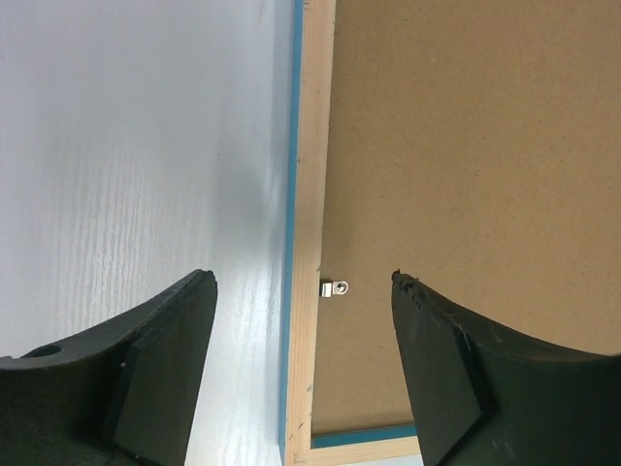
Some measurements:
fingertips → the small metal clip at pixel (336, 287) ... 6.7 centimeters
lateral move to align with the wood rail at pixel (309, 194) ... Right: 0.3 centimeters
